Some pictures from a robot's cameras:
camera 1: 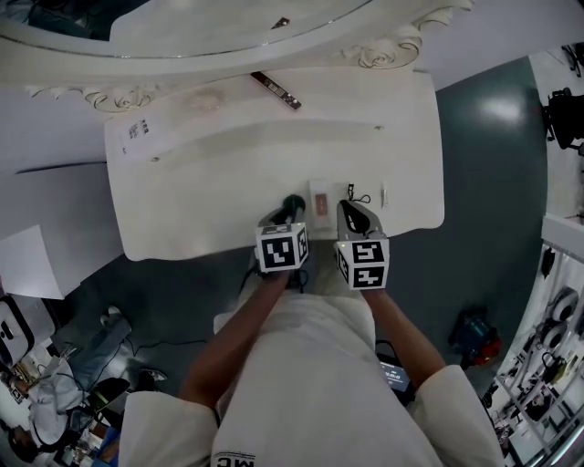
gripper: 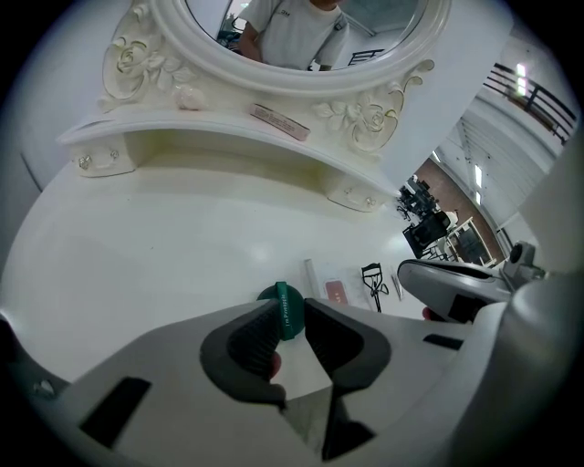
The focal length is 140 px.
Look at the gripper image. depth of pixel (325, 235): 225 mm
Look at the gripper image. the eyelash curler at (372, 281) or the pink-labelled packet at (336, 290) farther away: The eyelash curler
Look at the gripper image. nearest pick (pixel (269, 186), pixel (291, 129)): Pixel (291, 129)
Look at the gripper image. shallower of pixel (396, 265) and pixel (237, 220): Pixel (237, 220)
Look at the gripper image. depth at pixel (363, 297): 180 mm
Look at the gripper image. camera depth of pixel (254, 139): 164 mm
